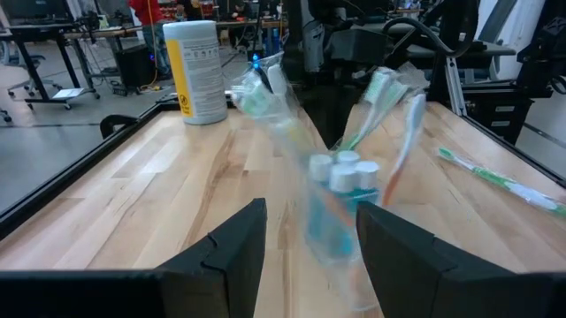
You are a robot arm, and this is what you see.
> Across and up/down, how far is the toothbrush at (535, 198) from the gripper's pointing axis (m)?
0.287 right / 0.100 down
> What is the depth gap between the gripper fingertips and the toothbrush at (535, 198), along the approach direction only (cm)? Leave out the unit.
20.7
